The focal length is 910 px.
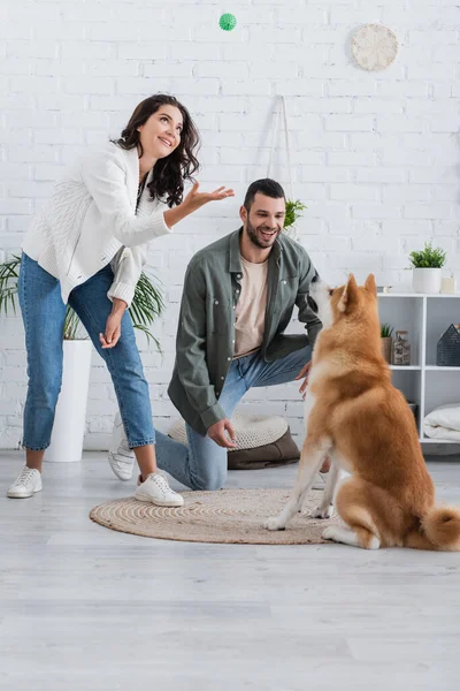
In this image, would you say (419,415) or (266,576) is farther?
(419,415)

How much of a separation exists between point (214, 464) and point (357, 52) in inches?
86.8

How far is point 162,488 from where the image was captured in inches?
112

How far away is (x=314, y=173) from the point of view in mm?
4273

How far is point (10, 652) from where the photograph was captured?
1.59 m

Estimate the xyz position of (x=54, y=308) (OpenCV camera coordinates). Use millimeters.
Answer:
(-561, -119, 2916)

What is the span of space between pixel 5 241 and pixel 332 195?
1540mm

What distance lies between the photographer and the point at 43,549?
2340 mm

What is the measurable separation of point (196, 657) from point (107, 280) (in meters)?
1.55

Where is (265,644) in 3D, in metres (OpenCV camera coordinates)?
(0.06, 0.54, 1.64)

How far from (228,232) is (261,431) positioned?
38.9 inches

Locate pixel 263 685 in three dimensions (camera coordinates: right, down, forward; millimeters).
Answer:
(54, 542, 1455)

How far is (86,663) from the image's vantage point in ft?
5.06

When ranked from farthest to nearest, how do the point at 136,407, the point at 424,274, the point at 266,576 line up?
1. the point at 424,274
2. the point at 136,407
3. the point at 266,576

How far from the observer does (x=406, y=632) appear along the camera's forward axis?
5.65 feet

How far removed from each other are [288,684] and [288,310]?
179cm

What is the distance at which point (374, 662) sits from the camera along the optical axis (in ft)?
5.12

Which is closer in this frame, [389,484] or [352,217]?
[389,484]

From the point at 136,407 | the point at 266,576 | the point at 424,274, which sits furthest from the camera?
the point at 424,274

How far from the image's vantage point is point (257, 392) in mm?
4289

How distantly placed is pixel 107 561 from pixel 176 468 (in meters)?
0.94

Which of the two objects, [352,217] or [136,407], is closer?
[136,407]

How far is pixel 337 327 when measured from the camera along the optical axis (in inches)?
97.6
